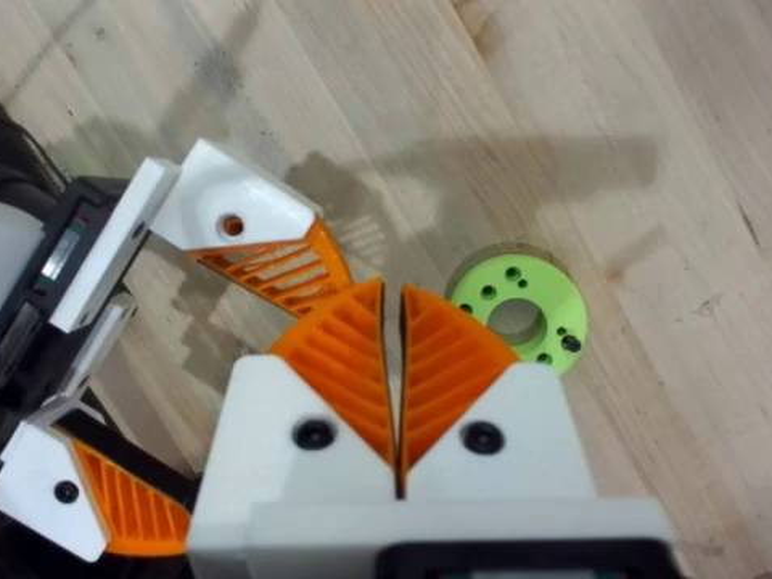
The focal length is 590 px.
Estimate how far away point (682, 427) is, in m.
0.397
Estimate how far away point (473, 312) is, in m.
0.377
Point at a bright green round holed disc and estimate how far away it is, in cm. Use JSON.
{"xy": [512, 275], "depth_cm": 37.6}
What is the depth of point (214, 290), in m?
0.411
